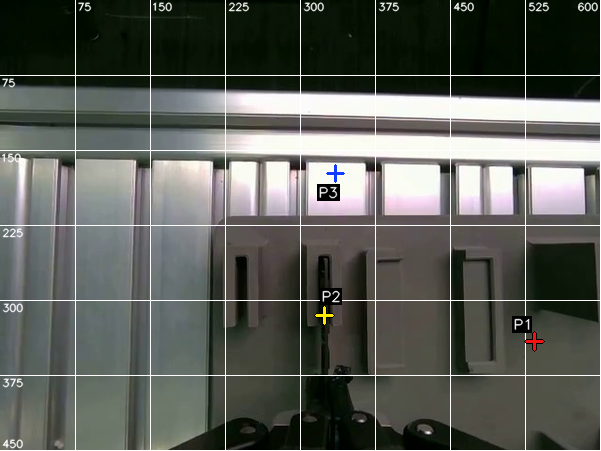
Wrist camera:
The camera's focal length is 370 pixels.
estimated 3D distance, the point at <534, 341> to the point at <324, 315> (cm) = 11
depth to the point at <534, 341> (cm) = 19
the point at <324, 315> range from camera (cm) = 17
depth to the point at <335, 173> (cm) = 19
